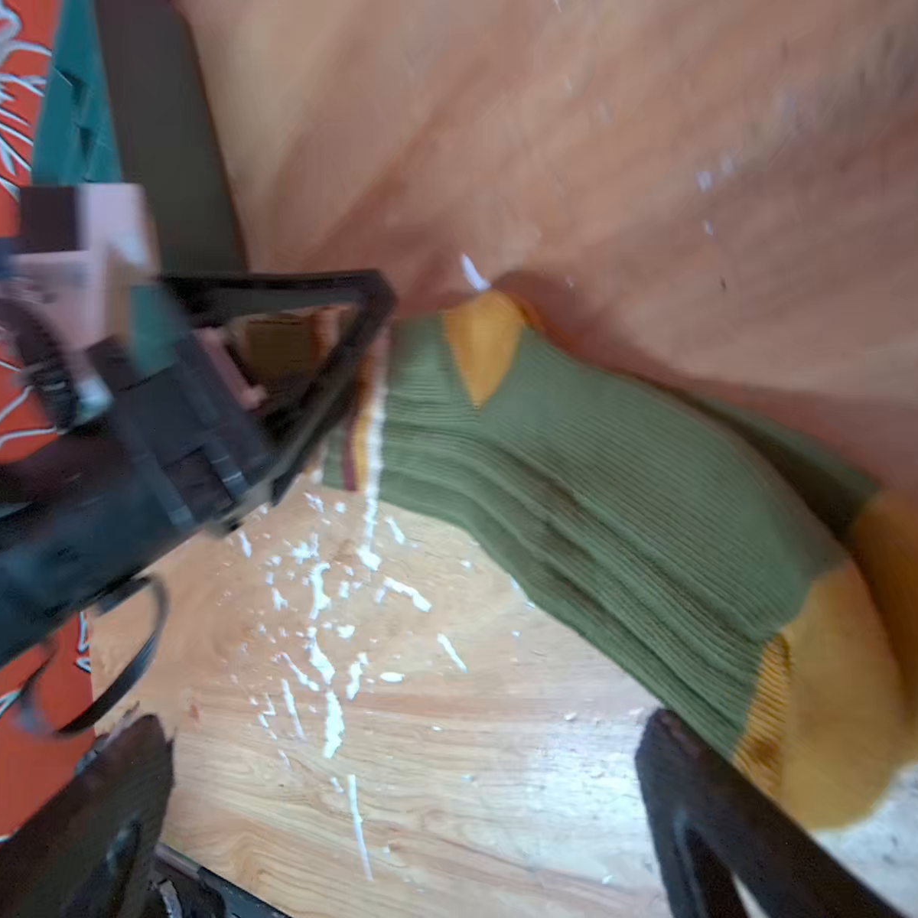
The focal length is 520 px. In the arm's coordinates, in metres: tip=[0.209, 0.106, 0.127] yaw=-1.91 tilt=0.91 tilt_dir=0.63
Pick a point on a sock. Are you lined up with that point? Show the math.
Sock: pixel (641, 521)
Where the gripper would land, going straight down: (634, 609)
Offset right in the picture: about 0.002 m
Offset up in the picture: about 0.026 m
Picture right, in the arm's axes = (cos(yaw), sin(yaw)) = (cos(-1.91), sin(-1.91)) = (-0.333, -0.943)
Picture up, in the arm's axes = (-sin(yaw), cos(yaw)) = (0.943, -0.333)
Move = offset right * picture right + offset up * picture up = 0.002 * (-0.333, -0.943) + 0.026 * (0.943, -0.333) = (0.024, -0.011) m
Target = tip + move = (0.209, 0.106) + (0.024, -0.011) = (0.233, 0.095) m
Length of the move = sqrt(0.024^2 + (-0.011)^2) = 0.026 m
Lined up (within 0.02 m)? 0.026 >= 0.02, so no
